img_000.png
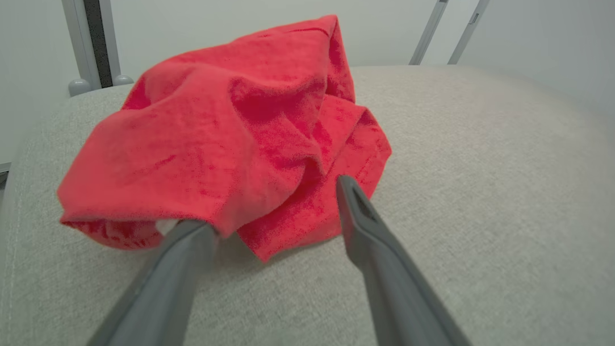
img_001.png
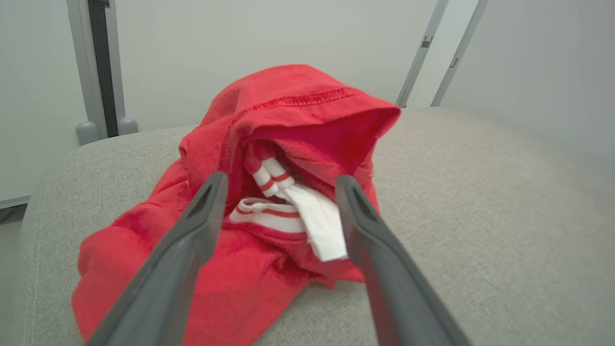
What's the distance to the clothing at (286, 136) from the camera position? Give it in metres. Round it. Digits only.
0.14

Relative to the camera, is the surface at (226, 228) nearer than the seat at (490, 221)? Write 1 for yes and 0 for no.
1

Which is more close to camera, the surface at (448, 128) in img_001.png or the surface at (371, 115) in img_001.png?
surface at (371, 115) in img_001.png

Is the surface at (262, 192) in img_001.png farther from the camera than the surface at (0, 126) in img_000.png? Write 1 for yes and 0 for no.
0

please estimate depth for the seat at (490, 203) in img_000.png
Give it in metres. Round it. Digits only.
0.24

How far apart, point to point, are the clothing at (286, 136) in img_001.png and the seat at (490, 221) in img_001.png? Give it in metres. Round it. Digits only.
0.30

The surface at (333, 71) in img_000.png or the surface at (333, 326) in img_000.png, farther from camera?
surface at (333, 71) in img_000.png

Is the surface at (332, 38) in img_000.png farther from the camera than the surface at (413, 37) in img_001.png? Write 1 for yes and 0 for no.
0

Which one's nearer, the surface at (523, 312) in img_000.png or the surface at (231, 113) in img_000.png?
surface at (231, 113) in img_000.png

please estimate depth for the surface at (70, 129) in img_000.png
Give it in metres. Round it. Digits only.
0.23

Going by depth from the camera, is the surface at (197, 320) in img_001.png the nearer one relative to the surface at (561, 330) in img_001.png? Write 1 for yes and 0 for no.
1

